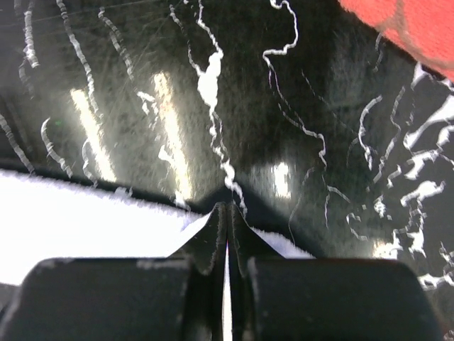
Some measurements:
Does the towel @ (416, 25) lie closer than 17 centimeters to the tips of the claw? Write 1 for yes and 0 for no.
1
